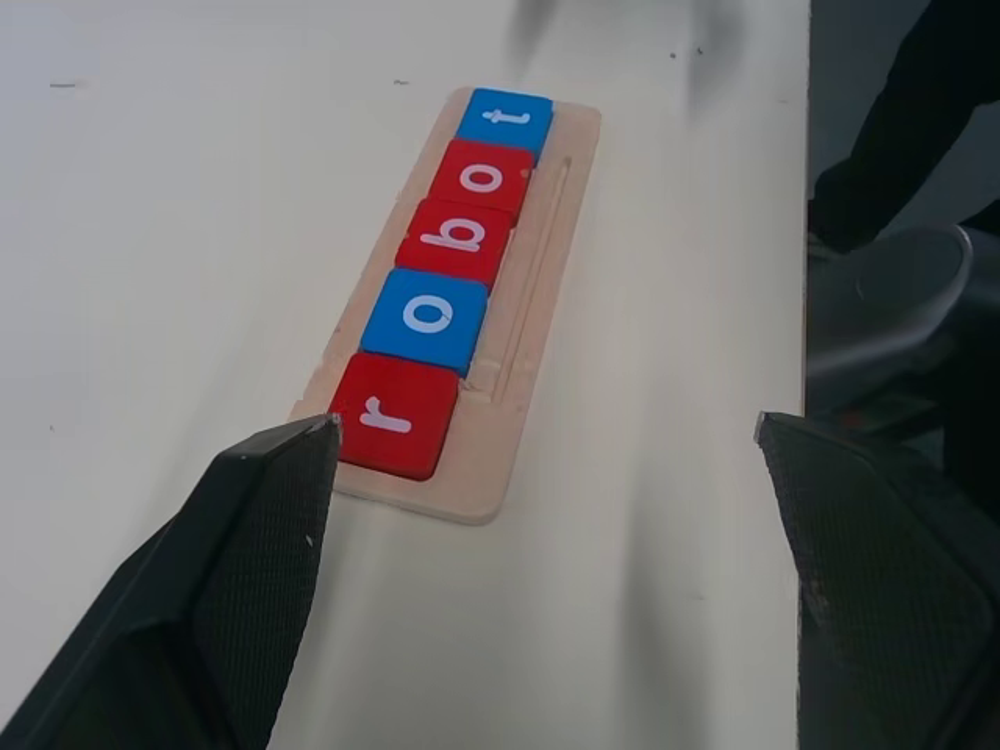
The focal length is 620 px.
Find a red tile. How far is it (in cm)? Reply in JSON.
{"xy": [457, 241], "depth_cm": 19.8}
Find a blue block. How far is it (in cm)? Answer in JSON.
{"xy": [425, 319], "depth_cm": 18.1}
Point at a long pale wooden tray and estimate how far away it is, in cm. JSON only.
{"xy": [466, 488], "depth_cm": 16.0}
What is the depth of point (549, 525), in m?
0.165
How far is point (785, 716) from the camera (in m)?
0.143
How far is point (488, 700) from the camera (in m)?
0.144
